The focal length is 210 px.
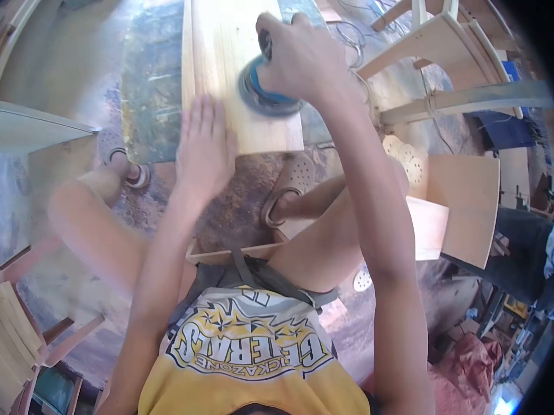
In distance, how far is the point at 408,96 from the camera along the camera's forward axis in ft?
2.72

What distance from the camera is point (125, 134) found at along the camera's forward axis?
11.89 inches

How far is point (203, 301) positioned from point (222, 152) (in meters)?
0.24

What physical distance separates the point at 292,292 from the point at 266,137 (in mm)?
303

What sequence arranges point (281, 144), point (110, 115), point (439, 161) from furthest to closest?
point (439, 161) > point (110, 115) > point (281, 144)

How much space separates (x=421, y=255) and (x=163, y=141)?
81.6cm

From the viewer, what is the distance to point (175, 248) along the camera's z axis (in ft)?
0.88

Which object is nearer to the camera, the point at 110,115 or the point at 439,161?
the point at 110,115

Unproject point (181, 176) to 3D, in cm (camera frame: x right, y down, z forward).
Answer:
(-13.4, -4.6, 28.1)

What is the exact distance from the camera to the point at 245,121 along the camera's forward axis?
12.78 inches

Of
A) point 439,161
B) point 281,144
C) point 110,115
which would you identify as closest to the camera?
point 281,144

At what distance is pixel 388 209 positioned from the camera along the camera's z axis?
0.21 metres

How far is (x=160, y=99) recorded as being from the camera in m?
0.31

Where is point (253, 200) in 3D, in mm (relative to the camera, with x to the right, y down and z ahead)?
(-80, -25, 728)

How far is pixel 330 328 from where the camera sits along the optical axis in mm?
886

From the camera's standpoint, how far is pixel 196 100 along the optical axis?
29.8 cm

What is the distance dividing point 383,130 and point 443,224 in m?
0.45

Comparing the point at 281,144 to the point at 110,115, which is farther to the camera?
the point at 110,115

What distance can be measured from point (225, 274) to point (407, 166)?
71.4 cm

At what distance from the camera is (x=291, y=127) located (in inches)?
13.48

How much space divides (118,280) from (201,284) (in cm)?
18.6

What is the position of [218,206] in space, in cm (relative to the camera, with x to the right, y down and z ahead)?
(-19.6, -0.4, 70.5)
